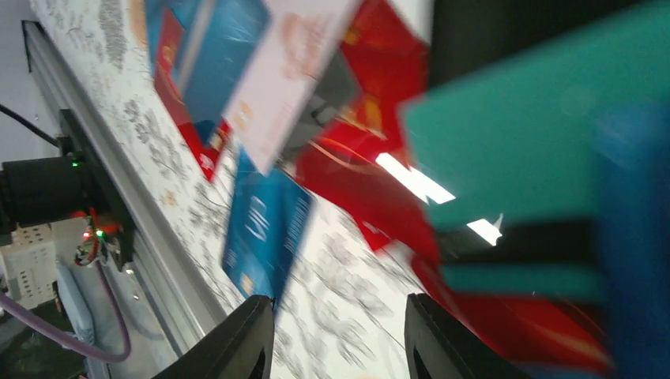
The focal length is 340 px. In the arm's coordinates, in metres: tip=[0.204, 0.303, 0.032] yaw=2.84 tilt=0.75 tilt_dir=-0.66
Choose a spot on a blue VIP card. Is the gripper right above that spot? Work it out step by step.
Blue VIP card: pixel (272, 201)
Going straight down, the gripper lands at: (394, 281)
Error right in the image ≈ -0.064 m
Error up in the image ≈ 0.019 m
Image right, in the arm's axes = (cos(yaw), sin(yaw)) = (cos(2.84), sin(2.84)) = (-0.955, 0.297)
Image up, in the arm's axes = (-sin(yaw), cos(yaw)) = (-0.297, -0.955)
Move = error right × image right + error up × image up = -0.064 × (-0.955, 0.297) + 0.019 × (-0.297, -0.955) = (0.055, -0.037) m
New position = tip + move = (0.204, 0.303) + (0.055, -0.037) = (0.259, 0.266) m
Distance to move = √(0.055² + (-0.037)²) = 0.066 m
Lined up (within 0.02 m)? 0.066 ≥ 0.02, so no
